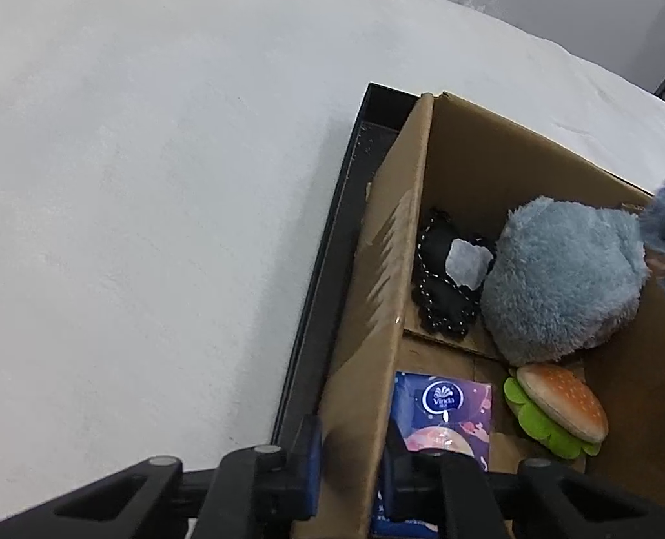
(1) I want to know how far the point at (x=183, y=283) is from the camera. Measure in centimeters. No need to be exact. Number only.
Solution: 23
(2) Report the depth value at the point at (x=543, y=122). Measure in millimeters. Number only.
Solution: 397
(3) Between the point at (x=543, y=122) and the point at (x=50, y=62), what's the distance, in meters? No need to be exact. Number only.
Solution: 0.42
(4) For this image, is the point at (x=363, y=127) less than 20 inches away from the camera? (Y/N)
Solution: Y
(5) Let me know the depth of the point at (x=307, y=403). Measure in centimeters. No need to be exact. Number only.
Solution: 20
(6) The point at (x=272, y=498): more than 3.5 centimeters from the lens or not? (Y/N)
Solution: Y
